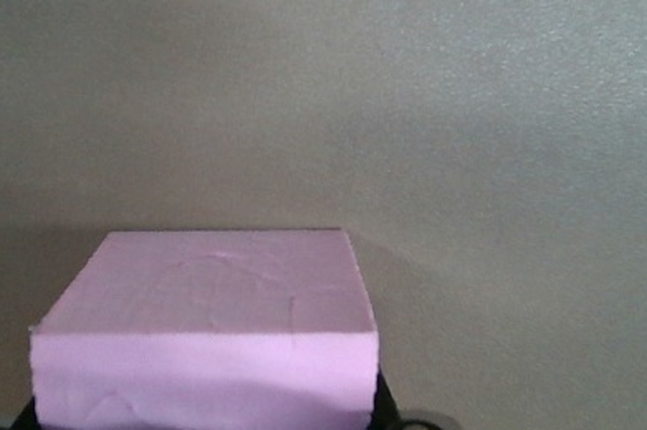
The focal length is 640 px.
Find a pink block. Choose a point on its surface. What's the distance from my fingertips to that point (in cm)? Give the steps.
Where the fingertips would meet: at (220, 367), depth ≈ 16.4 cm
Pink block: at (204, 359), depth ≈ 11.2 cm
Ahead = object depth - fingertip depth = 11.2 - 16.4 = -5.2 cm
Right of the fingertips ≈ 0.1 cm
Down from the fingertips ≈ -2.0 cm
Distance = √(ahead² + right² + down²) = √((-5.2)² + 0.1² + (-2.0)²) = 5.6 cm
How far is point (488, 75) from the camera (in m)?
0.17
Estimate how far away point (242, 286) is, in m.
0.13
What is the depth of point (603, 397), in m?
0.18
